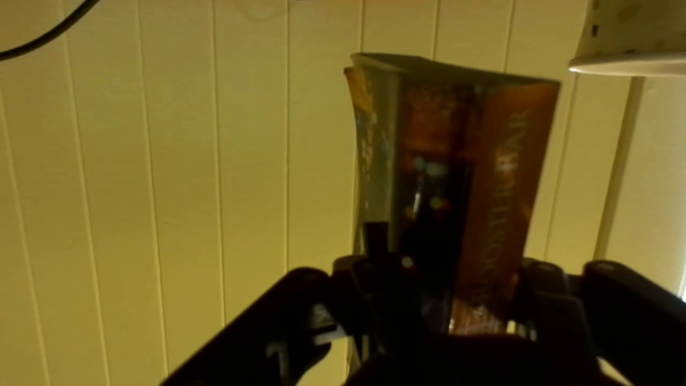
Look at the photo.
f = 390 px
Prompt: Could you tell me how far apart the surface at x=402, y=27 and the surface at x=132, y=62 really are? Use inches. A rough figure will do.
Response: About 12 inches.

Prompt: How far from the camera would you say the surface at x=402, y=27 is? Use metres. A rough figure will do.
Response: About 0.43 metres.

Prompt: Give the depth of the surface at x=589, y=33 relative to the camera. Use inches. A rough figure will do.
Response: About 8 inches.

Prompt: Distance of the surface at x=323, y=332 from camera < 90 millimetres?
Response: No.

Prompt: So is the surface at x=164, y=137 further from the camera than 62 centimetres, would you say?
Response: No.

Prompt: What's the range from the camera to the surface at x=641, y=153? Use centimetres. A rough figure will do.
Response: About 46 centimetres.

